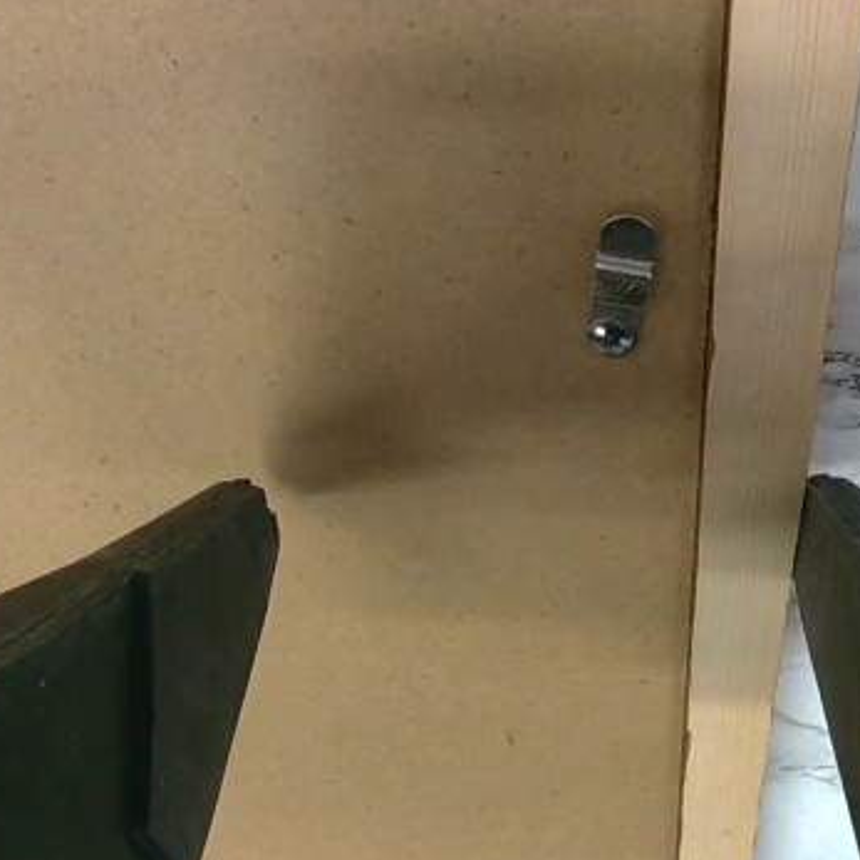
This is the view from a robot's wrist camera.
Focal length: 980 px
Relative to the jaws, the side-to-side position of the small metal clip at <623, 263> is 0.014m right.
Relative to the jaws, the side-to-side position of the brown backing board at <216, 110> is 0.042m left.
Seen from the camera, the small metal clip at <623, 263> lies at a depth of 0.135m.
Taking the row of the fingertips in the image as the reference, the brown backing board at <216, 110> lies above it.
